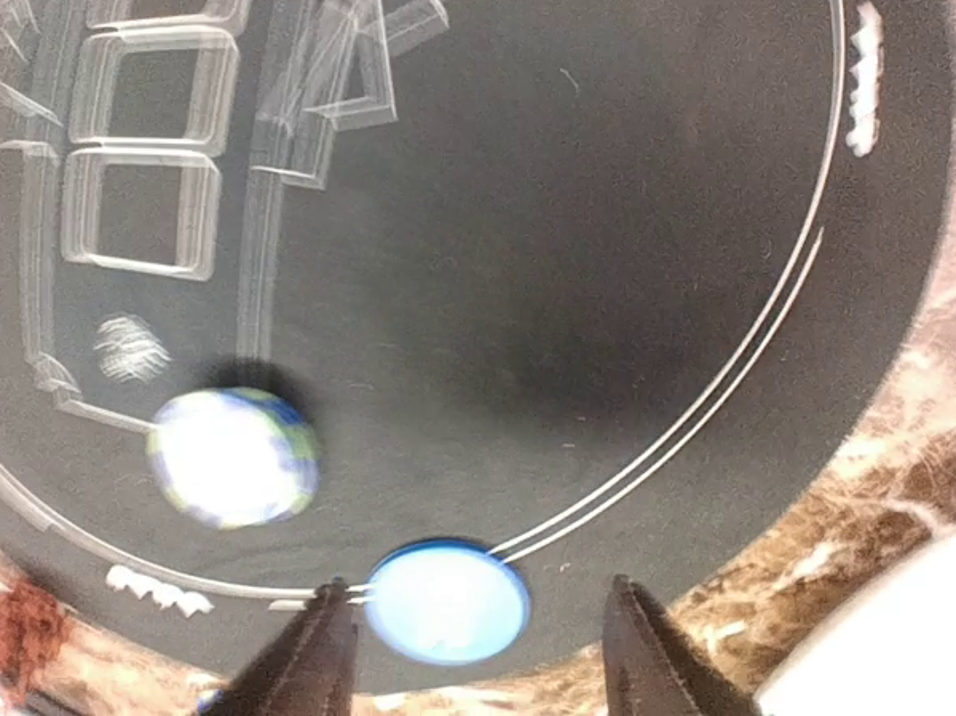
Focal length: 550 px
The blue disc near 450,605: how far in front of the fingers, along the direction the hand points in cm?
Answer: Roughly 4.0 centimeters.
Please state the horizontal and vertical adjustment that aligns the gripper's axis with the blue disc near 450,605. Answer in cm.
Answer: In the tool frame, pointing the fingers straight at the blue disc near 450,605 calls for a shift of 0.9 centimeters left and 5.3 centimeters down.
